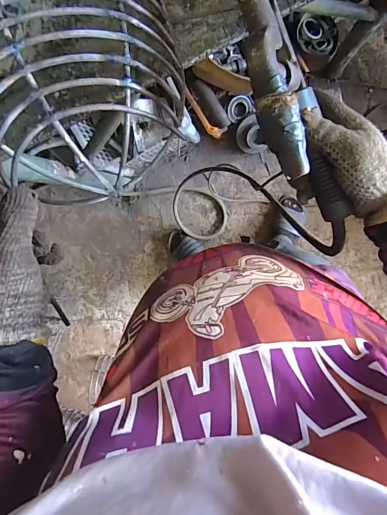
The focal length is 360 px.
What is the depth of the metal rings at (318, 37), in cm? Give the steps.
Edges: (294, 34), (338, 34)
Real size ≈ 13.9 cm
Size in the image = 338 - 294 = 44 px
Depth = focal length × real size / size in the image = 360 × 13.9 / 44 = 113.7 cm
